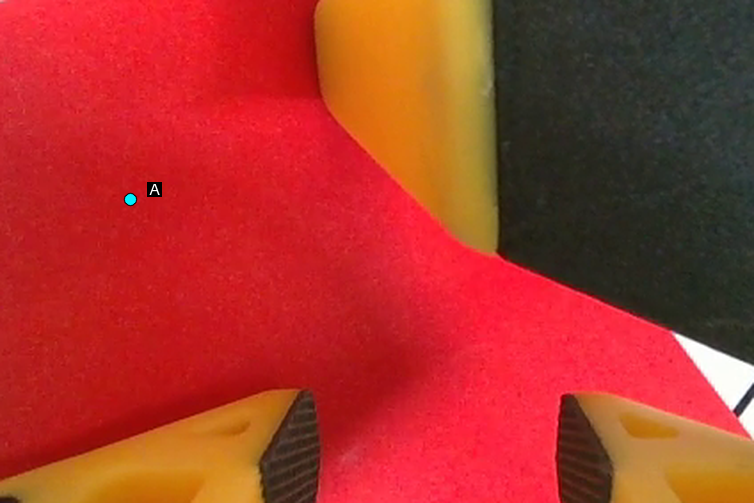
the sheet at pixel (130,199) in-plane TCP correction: 36 mm left, then 32 mm up.
